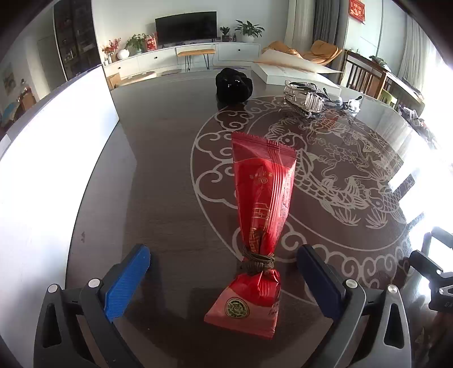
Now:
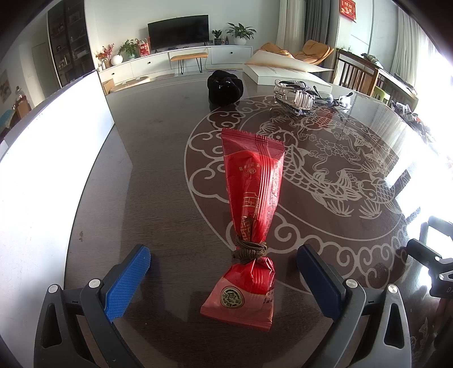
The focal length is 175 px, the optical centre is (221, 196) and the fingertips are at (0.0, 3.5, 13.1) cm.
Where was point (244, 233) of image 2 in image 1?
[253, 244]
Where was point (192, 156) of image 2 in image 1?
[199, 157]
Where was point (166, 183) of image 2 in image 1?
[171, 185]
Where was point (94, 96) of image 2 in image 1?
[98, 91]
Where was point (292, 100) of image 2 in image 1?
[302, 102]
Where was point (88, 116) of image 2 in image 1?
[92, 111]
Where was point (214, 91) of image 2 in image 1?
[223, 89]
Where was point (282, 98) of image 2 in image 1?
[292, 99]
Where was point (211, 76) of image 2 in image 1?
[220, 74]
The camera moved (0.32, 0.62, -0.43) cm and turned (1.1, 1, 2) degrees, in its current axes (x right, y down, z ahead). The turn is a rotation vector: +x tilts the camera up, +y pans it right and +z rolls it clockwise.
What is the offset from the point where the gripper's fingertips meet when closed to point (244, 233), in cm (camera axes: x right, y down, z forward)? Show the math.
In image 1: (253, 244)
Lens distortion: too large to triangulate
Depth by eye ≈ 8.8 cm
Right of the camera = (x − centre x) × depth ÷ focal length = (244 − 221) × 8.8 ÷ 175 = 1.2 cm
Down from the camera = (y − centre y) × depth ÷ focal length = (233 − 196) × 8.8 ÷ 175 = 1.9 cm
Offset = (right, down, depth) − fingertips = (1.2, 1.9, 8.8) − (0.0, 3.5, 13.1) = (1.2, -1.6, -4.3) cm
If I closed now, would that point be between the fingertips? no
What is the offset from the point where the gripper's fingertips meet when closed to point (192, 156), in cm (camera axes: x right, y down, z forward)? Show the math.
In image 1: (199, 157)
Lens distortion: small
Corrected for the turn = (199, 157) rotated by (-1.1, -1, -2) degrees = (195, 161)
Shift in y = 161 − 156 = 5 px, too small to triangulate
Depth by eye ≈ 17.1 cm
Right of the camera = (x − centre x) × depth ÷ focal length = (192 − 221) × 17.1 ÷ 175 = -2.8 cm
Down from the camera = (y − centre y) × depth ÷ focal length = (156 − 196) × 17.1 ÷ 175 = -3.9 cm
Offset = (right, down, depth) − fingertips = (-2.8, -3.9, 17.1) − (0.0, 3.5, 13.1) = (-2.8, -7.4, 4.0) cm
If I closed now, would that point be between the fingertips? no
